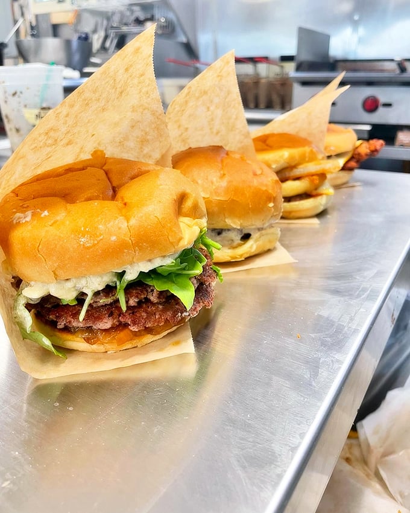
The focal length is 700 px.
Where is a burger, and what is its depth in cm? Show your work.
Location: (234, 200)
Edges: (201, 146), (265, 250)
Size in pixels = √((265 - 201)² + (250 - 146)²) = 122 px
Real size ≈ 9.3 cm
Depth = focal length · real size / size in pixels = 700 · 9.3 / 122 = 53.4 cm
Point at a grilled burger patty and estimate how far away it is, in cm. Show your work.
Location: (137, 305)
Edges: (41, 318), (213, 293)
Size in pixels = √((213 - 41)² + (318 - 293)²) = 174 px
Real size ≈ 10.8 cm
Depth = focal length · real size / size in pixels = 700 · 10.8 / 174 = 43.4 cm
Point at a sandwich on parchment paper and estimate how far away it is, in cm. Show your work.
Location: (225, 163)
Edges: (198, 76), (252, 254)
Size in pixels = √((252 - 198)² + (254 - 76)²) = 186 px
Real size ≈ 14.5 cm
Depth = focal length · real size / size in pixels = 700 · 14.5 / 186 = 54.6 cm
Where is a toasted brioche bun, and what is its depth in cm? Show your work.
Location: (101, 337)
Edges: (35, 328), (178, 327)
Size in pixels = √((178 - 35)² + (328 - 327)²) = 143 px
Real size ≈ 8.9 cm
Depth = focal length · real size / size in pixels = 700 · 8.9 / 143 = 43.6 cm
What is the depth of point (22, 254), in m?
0.403
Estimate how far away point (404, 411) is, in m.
0.519
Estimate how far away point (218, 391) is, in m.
0.402
